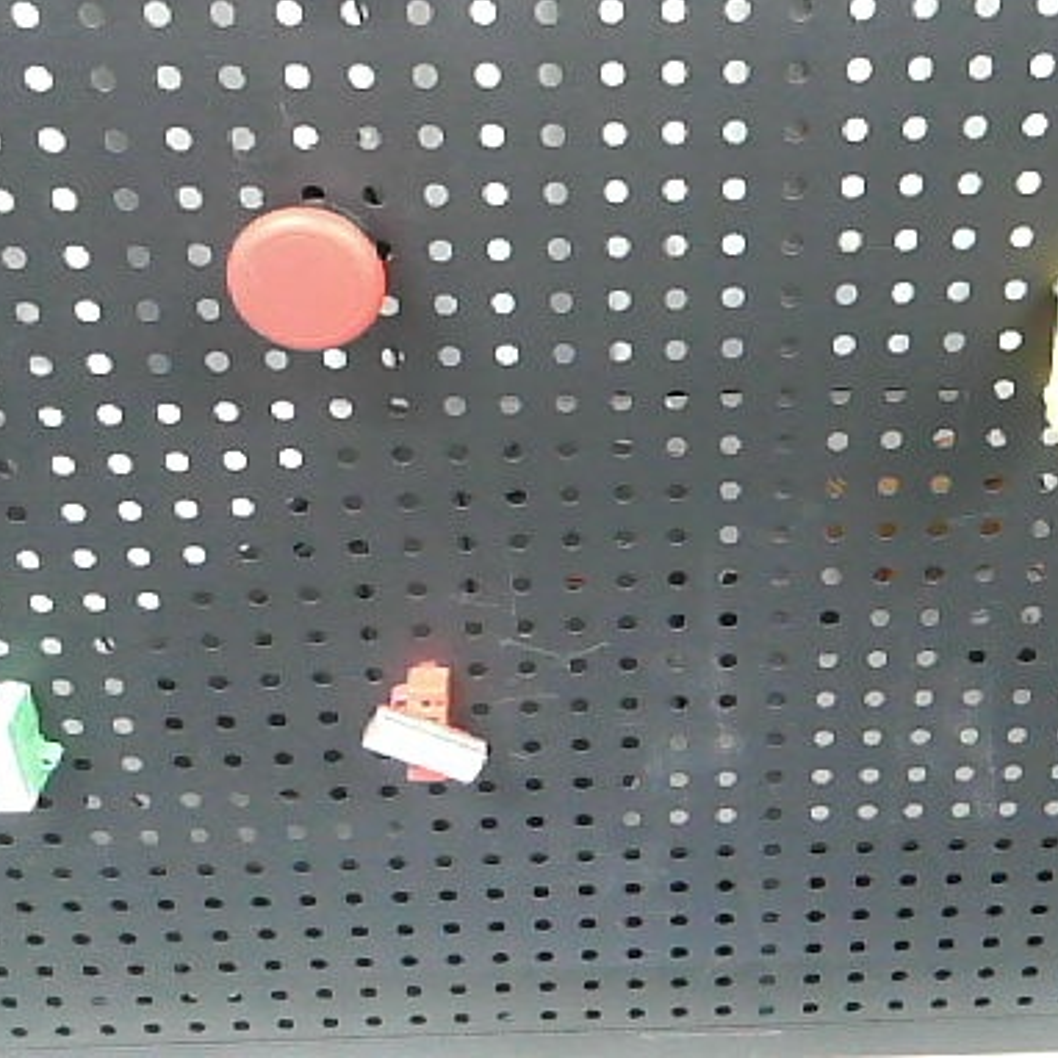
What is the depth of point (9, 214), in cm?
35.7
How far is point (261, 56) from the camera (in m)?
0.34
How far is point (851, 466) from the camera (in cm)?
40.3
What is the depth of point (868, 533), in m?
0.41
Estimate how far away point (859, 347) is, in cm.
38.6
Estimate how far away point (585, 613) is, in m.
0.42
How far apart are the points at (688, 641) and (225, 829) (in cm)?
17.1
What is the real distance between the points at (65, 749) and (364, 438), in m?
0.15
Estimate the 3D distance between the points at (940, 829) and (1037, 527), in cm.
12.4
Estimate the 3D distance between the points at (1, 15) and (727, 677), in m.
0.28
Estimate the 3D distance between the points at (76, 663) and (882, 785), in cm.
26.1
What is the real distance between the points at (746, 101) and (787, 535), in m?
0.13
